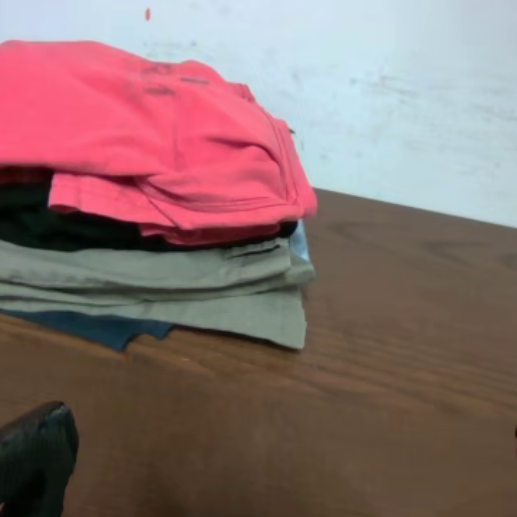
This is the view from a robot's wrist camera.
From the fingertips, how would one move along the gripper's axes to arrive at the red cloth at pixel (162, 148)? Left: 3.5 inches, up: 0.2 inches, forward: 9.1 inches.
